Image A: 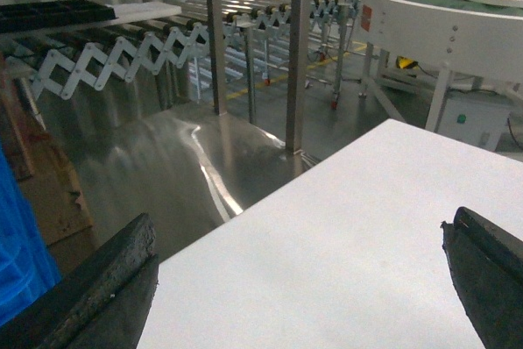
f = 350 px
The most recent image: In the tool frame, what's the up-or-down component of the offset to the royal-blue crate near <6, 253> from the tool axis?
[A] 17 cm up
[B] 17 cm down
[B] 17 cm down
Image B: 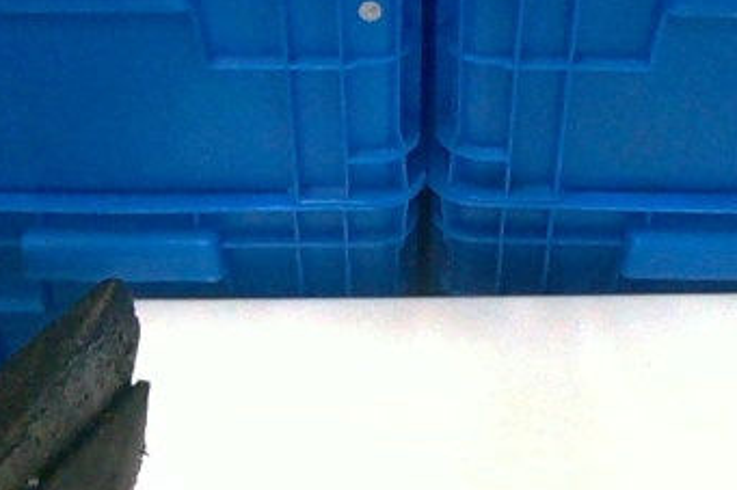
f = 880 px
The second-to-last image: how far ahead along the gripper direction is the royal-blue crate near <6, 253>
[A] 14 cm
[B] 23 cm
[A] 14 cm
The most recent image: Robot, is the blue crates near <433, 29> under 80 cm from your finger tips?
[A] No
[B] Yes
[B] Yes
